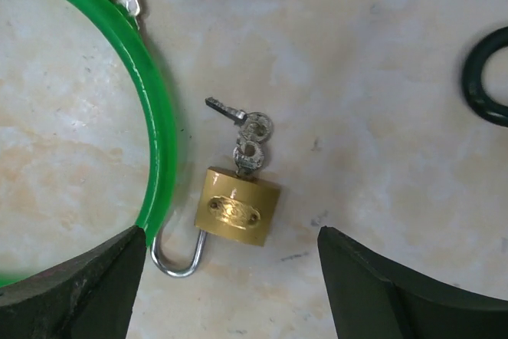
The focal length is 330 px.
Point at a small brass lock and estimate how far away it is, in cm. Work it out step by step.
Location: (237, 203)
Endpoints: (201, 196), (272, 217)
Size in the image = sqrt((272 - 201)**2 + (217 - 196)**2) = 74 px
Actual size ~ 3.6 cm
Depth = focal length * actual size / size in the image = 330 * 3.6 / 74 = 16.1 cm
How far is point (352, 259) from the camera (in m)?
0.105
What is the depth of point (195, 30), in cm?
15.2
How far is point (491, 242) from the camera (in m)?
0.162
